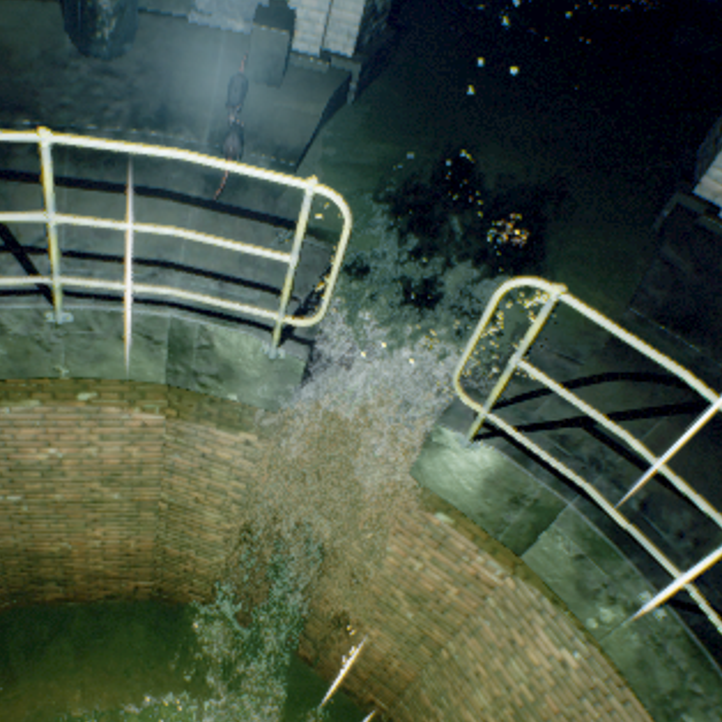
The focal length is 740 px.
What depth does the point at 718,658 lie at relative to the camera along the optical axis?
13.6 ft

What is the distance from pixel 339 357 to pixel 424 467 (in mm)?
1071

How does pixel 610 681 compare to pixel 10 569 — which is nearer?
pixel 610 681

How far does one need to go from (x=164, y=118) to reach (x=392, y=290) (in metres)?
2.41

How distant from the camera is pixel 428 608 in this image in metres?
6.54

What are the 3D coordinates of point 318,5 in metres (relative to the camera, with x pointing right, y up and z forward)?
(-0.42, 3.04, 6.83)

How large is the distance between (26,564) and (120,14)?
5.39m

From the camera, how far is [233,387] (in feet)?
17.4

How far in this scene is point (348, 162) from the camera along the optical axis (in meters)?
6.86

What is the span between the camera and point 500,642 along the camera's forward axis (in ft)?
19.8

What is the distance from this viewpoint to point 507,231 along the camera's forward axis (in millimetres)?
6973

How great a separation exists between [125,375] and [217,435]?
117 cm

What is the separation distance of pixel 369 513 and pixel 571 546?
2020 mm

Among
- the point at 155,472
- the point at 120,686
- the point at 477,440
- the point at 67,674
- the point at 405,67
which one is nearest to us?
the point at 477,440

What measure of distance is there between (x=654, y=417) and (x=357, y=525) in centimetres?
255

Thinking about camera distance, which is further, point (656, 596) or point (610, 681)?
point (610, 681)

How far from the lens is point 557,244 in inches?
276

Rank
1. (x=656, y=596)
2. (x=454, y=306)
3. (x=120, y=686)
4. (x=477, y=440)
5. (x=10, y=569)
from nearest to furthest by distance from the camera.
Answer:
1. (x=656, y=596)
2. (x=477, y=440)
3. (x=454, y=306)
4. (x=10, y=569)
5. (x=120, y=686)

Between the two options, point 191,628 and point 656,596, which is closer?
point 656,596

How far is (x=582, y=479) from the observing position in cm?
481

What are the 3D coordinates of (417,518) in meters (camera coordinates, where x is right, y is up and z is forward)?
(0.44, -1.31, 5.99)

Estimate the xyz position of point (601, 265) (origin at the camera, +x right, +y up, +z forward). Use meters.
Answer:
(1.98, 0.76, 6.67)

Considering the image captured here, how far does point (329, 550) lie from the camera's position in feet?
22.7
